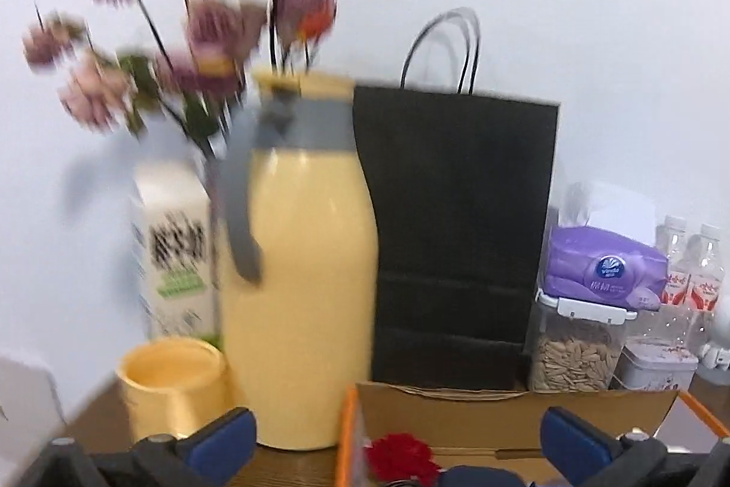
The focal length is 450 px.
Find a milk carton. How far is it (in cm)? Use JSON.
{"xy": [171, 204], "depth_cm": 39.5}
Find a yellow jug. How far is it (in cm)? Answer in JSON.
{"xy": [298, 231], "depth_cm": 31.8}
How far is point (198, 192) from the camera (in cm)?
41.9
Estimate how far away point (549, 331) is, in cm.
47.6
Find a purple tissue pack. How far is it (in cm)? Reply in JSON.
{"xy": [593, 264], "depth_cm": 43.6}
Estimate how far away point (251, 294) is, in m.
0.328
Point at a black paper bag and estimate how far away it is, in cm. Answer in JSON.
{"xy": [457, 170], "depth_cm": 44.2}
